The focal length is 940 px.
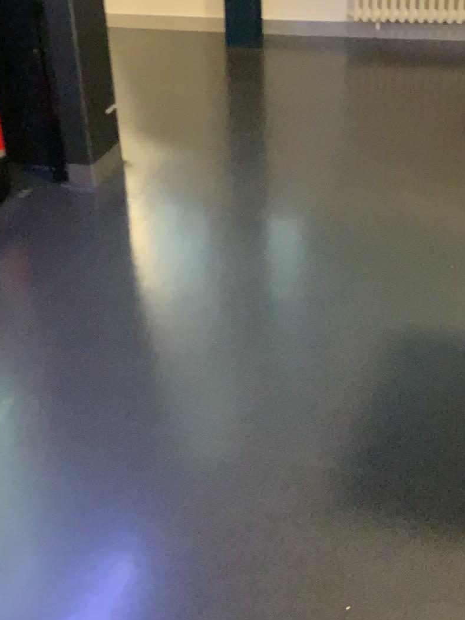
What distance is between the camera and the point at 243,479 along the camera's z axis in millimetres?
2049

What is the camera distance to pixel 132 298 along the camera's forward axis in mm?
2698

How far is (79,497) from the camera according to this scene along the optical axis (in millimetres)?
2021

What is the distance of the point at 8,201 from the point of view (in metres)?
3.31

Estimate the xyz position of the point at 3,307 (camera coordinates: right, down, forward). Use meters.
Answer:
(-0.65, -0.01, 2.68)

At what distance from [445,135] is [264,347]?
5.17 ft

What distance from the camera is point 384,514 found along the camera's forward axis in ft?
6.38

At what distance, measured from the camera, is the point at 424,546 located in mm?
1874

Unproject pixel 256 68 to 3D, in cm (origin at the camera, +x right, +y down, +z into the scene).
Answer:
(11, -114, 441)

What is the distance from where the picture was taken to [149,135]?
3.71m

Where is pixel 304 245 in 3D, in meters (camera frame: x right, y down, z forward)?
(0.22, -0.20, 2.92)

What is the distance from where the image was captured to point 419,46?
4573mm

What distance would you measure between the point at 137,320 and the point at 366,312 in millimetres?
629

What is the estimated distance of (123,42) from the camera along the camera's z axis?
4.76m
